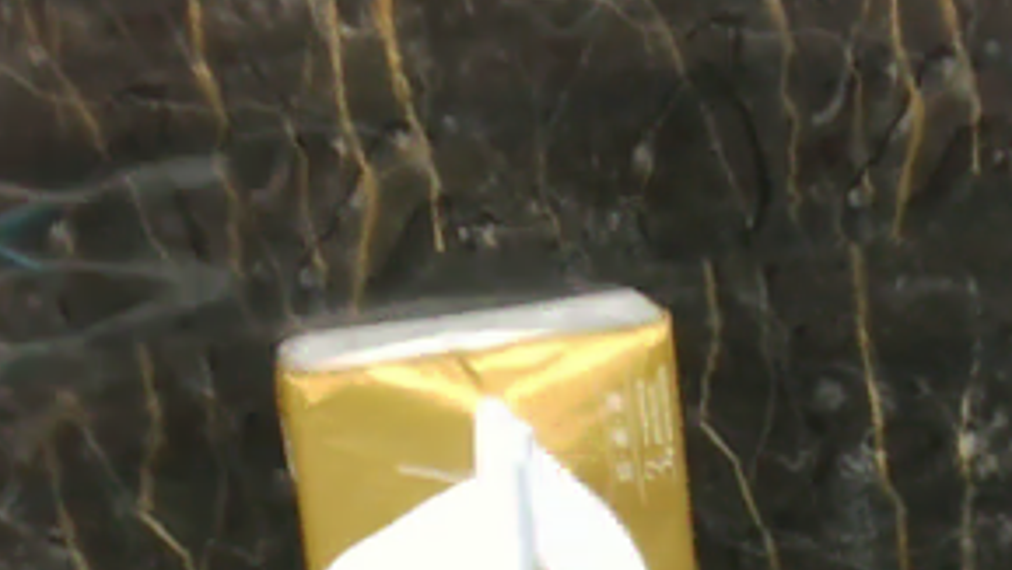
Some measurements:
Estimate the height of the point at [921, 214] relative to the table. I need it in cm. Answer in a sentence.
Relative to the table, the height of the point at [921, 214] is 0.0 cm.
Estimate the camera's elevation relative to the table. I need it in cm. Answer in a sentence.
The lens's height over the table is 40.2 cm.
